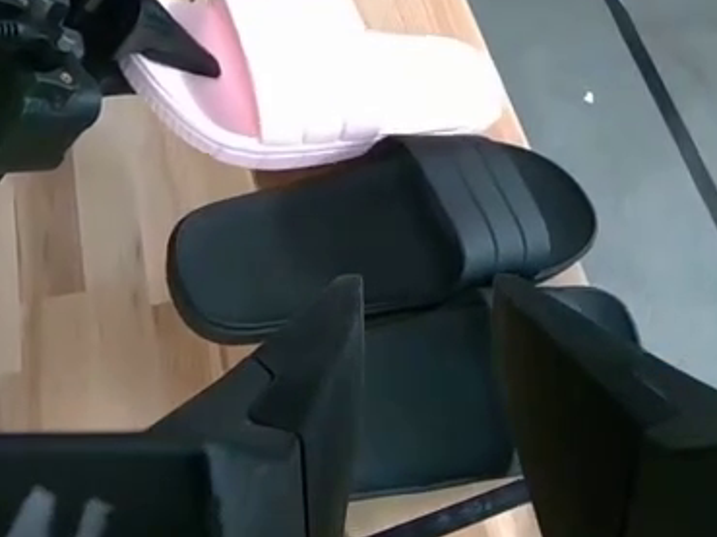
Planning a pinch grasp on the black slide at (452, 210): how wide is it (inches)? 3.5 in
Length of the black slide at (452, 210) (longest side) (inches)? 9.8 in
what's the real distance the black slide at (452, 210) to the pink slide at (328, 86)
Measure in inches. 3.9 in
